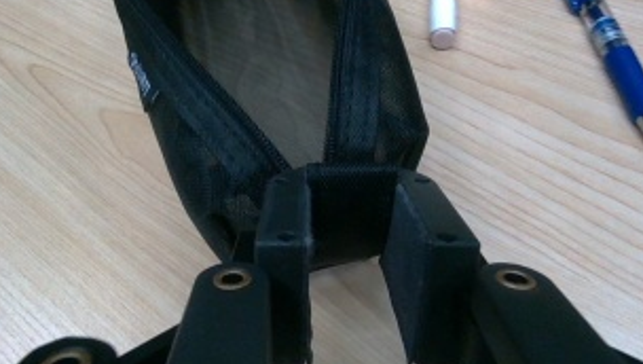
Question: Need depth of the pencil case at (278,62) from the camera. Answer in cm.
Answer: Roughly 22.2 cm from the viewpoint.

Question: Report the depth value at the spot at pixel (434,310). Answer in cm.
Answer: 7.9 cm from the camera.

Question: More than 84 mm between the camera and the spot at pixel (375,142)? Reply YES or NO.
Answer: YES

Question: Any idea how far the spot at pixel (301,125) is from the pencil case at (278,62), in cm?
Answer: approx 4.2 cm

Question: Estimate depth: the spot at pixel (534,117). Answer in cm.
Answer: Looks like 20.1 cm.

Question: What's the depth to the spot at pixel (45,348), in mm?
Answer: 59 mm or so.

